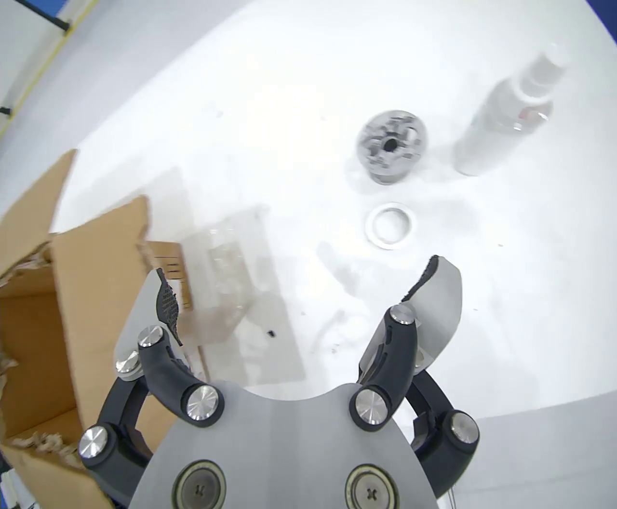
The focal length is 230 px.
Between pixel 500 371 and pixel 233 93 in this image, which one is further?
pixel 233 93

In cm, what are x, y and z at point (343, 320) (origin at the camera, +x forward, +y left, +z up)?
(26.4, -5.4, -8.4)

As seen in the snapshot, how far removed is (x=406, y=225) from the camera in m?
0.242

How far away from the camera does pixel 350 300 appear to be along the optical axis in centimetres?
26.1

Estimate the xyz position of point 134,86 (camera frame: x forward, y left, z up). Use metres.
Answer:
(1.436, 1.033, 1.039)

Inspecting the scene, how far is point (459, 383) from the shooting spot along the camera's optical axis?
8.56 inches

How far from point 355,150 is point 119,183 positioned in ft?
1.392

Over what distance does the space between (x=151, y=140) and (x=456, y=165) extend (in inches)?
18.02

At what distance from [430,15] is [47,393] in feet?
2.545

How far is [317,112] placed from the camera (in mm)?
285

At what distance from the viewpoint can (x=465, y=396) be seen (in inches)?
8.46

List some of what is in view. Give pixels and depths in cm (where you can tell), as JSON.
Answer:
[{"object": "clear bottle", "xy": [506, 130]}, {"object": "ring", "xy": [390, 226]}, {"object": "box", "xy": [73, 290], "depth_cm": 19.7}, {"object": "clear packet", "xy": [230, 270]}]

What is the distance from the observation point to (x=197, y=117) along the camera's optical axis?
1.176 feet

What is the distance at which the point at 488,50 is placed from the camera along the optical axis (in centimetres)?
21.6

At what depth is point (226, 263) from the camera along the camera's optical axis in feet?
1.075

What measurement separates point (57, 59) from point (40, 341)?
3.017m

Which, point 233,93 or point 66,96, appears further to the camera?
point 66,96
